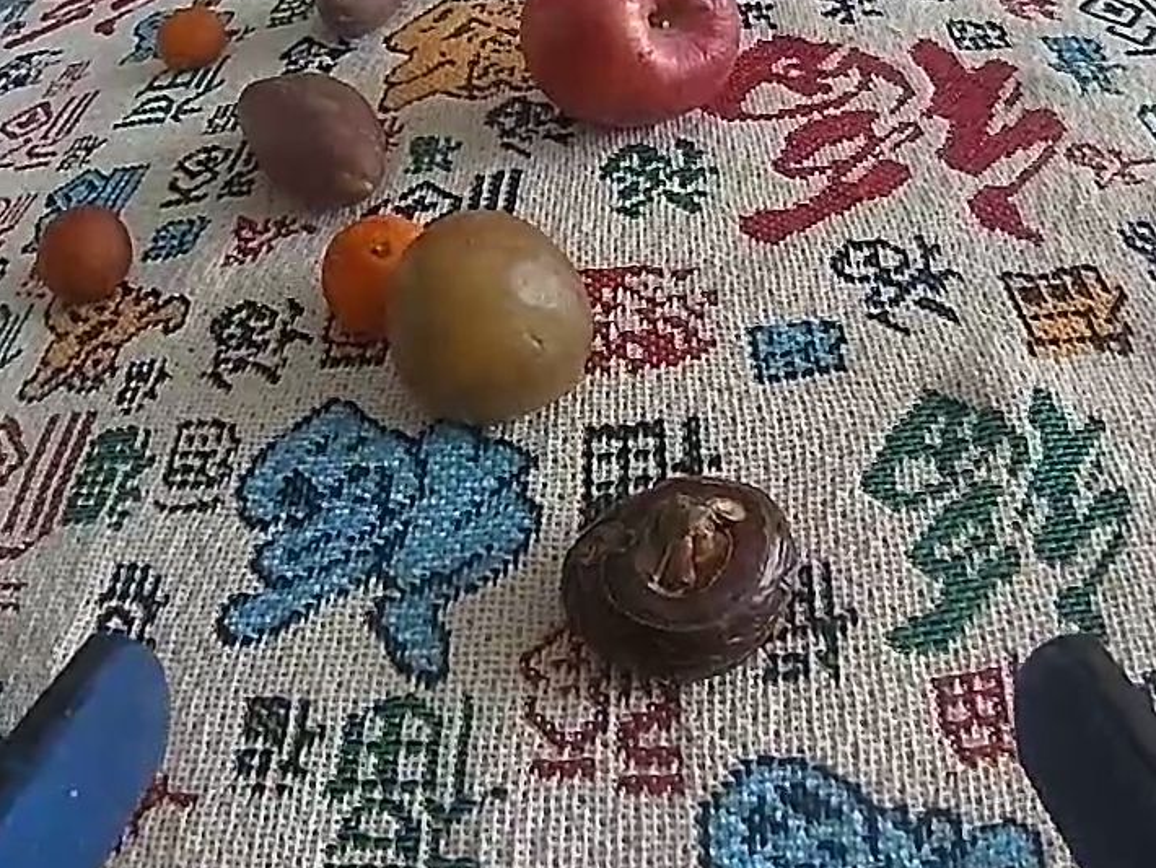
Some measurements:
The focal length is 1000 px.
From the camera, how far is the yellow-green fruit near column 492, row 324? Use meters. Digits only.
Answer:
0.223
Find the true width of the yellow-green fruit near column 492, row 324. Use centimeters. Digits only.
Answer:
4.7
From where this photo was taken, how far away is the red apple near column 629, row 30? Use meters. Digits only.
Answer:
0.292
